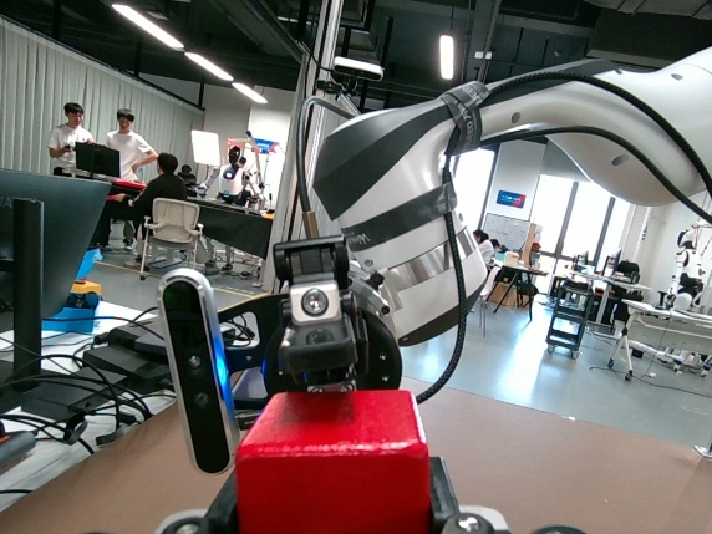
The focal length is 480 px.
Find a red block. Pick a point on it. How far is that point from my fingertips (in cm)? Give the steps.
Where the fingertips would meet: pixel (342, 482), depth ≈ 16.4 cm
Red block: pixel (334, 463), depth ≈ 12.2 cm
Forward = object depth - fingertip depth = 12.2 - 16.4 = -4.2 cm
Right of the fingertips ≈ 0.1 cm
Down from the fingertips ≈ -2.1 cm
Straight-line distance = √(forward² + right² + down²) = √((-4.2)² + 0.1² + (-2.1)²) = 4.7 cm
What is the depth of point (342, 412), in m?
0.145
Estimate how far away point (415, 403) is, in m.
0.154
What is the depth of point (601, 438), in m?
1.151
